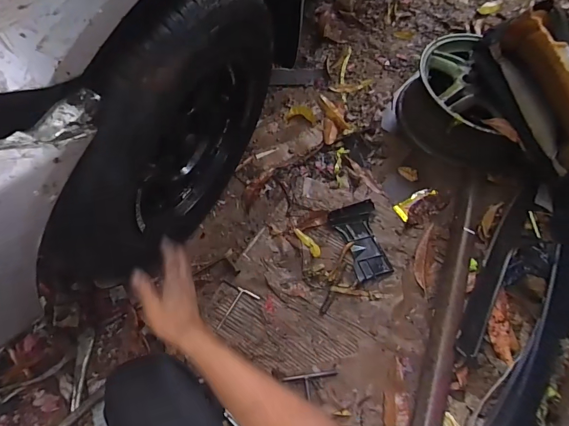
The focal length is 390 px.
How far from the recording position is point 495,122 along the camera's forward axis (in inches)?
48.51

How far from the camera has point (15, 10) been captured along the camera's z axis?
309mm

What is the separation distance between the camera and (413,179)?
1252 mm

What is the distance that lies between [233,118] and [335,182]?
39.6cm

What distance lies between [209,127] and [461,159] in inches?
33.53

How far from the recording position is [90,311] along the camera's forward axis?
0.927 metres

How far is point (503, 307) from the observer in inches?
41.42

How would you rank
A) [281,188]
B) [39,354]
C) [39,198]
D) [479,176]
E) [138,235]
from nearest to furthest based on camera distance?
1. [39,198]
2. [138,235]
3. [39,354]
4. [281,188]
5. [479,176]

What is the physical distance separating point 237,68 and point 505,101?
81.8cm

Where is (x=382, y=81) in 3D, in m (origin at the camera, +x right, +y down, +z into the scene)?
(0.372, -0.503, 1.503)

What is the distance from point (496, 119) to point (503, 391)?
30.52 inches

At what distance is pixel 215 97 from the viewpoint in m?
0.846

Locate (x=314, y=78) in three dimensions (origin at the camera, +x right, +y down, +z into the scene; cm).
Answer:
(11.1, -50.0, 144.9)

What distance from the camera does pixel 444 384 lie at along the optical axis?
0.875 m

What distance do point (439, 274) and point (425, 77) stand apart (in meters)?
0.628

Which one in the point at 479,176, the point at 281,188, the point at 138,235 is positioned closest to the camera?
the point at 138,235

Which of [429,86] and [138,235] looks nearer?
[138,235]

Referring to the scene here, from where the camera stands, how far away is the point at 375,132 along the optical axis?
4.429 feet

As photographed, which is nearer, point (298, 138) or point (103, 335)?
point (103, 335)

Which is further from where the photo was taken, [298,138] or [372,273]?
[298,138]

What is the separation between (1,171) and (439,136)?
1.230 metres

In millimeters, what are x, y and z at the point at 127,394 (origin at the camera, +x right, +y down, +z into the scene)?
(-247, 284, 600)

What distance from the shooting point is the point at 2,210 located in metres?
0.385
